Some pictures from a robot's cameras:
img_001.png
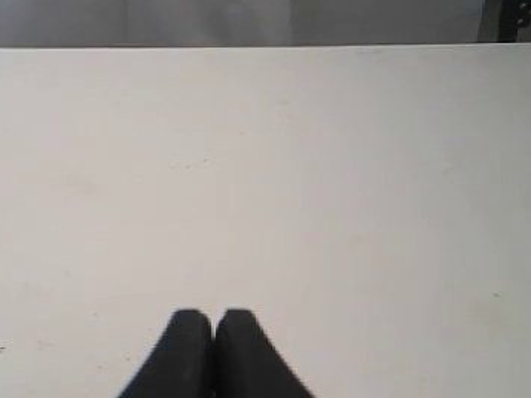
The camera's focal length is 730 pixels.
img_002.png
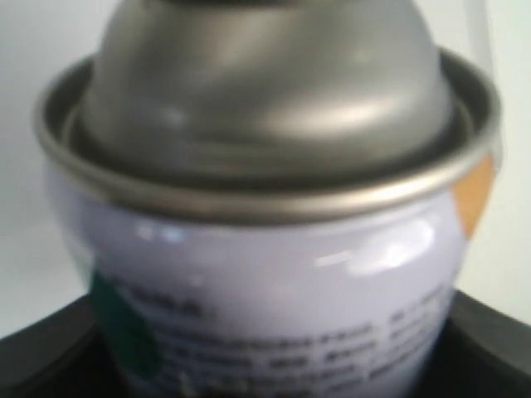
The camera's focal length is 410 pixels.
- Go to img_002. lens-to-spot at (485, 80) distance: 34.8 cm.
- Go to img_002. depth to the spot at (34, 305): 17.9 cm.
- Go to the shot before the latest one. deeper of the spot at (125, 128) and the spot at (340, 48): The spot at (340, 48).
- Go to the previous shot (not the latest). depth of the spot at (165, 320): 38.5 cm.
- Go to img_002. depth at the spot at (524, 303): 41.0 cm.
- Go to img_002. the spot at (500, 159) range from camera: 37.3 cm.
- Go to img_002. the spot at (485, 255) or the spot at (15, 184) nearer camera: The spot at (15, 184).
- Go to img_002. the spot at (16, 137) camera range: 17.3 cm.
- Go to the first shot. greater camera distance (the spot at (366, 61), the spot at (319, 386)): The spot at (366, 61).
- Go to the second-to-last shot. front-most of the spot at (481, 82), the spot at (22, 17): The spot at (481, 82).
